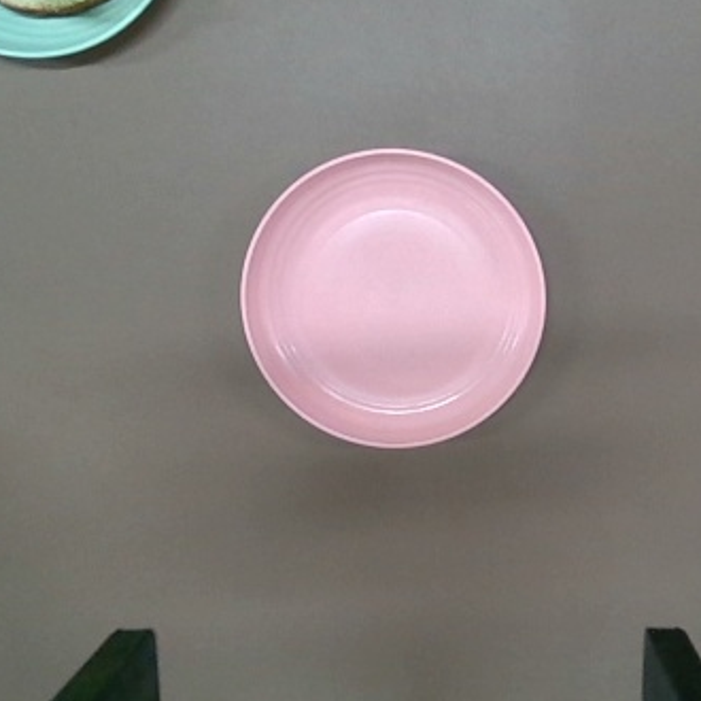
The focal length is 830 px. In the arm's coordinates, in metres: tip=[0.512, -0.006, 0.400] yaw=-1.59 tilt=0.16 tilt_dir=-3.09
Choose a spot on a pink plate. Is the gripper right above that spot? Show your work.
Pink plate: at (394, 294)
Where the gripper would land: (432, 283)
Gap right in the image ≈ -0.026 m
Gap up in the image ≈ -0.006 m
Image right, in the arm's axes = (cos(yaw), sin(yaw)) = (cos(-1.59), sin(-1.59)) = (-0.019, -1.000)
Image up, in the arm's axes = (-sin(yaw), cos(yaw)) = (1.000, -0.019)
Move = gap right · image right + gap up · image up = -0.026 · (-0.019, -1.000) + (-0.006) · (1.000, -0.019) = (-0.006, 0.026) m
New position = tip + move = (0.512, -0.006) + (-0.006, 0.026) = (0.506, 0.020) m
Length of the move = √((-0.006)² + 0.026²) = 0.027 m
Lined up (within 0.02 m)? 0.027 ≥ 0.02, so no
